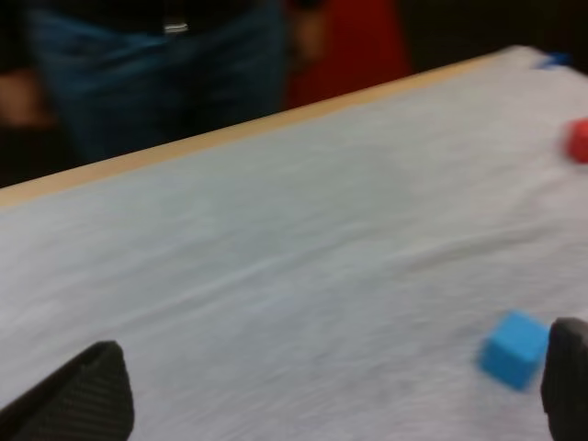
Could you figure out which of the spot at pixel column 509, row 360 and the spot at pixel column 220, row 243 is farther away?
The spot at pixel column 220, row 243 sits farther back.

Tell me if the spot at pixel column 206, row 76 is nearer to the camera than 50 centimetres. Return a boolean.
False

If I'm looking through this camera, how far away is the spot at pixel column 344, row 247? (in centimetres) Round it.
Roughly 55 centimetres from the viewpoint.

In this picture, how far from the camera is the spot at pixel column 371, row 410? (in centimetres) Round it.
Depth: 41 centimetres.

The spot at pixel column 186, row 180 or the spot at pixel column 108, row 317: which one is nearer the camera?
The spot at pixel column 108, row 317, it seems.

